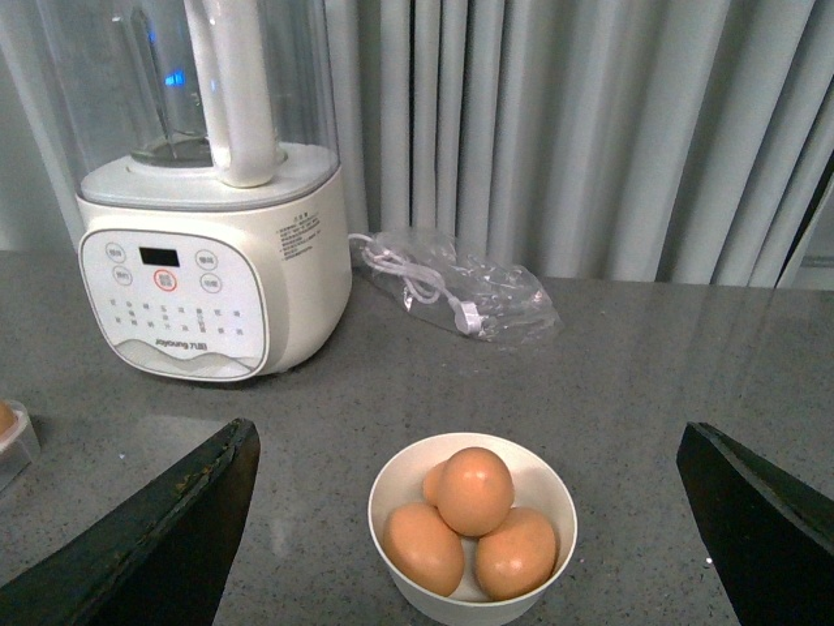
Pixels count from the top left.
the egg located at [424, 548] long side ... 5.3 centimeters.
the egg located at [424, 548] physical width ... 3.4 centimeters.
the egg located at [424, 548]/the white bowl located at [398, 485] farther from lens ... The white bowl.
